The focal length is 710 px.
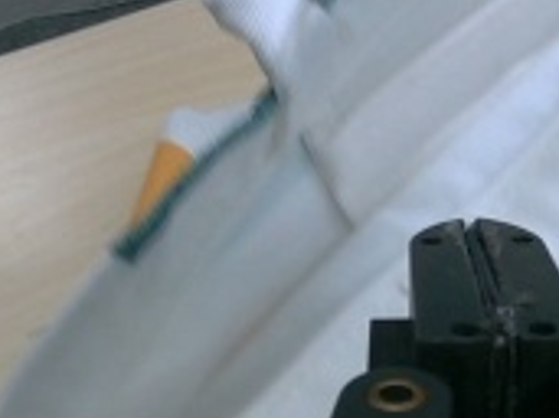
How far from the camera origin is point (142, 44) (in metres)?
0.479

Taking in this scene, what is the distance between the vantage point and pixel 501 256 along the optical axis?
0.096 meters

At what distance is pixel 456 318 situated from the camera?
3.18 inches

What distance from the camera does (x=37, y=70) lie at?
1.516 ft

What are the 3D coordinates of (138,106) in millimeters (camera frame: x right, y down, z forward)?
(-79, -60, 437)

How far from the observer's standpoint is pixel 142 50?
18.70 inches

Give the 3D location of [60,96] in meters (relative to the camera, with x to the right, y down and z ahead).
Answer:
(-0.123, -0.065, 0.444)

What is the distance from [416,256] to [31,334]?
268 mm

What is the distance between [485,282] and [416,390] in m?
0.026

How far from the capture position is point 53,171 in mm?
402

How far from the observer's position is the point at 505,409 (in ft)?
0.253

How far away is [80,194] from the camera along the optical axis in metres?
0.391
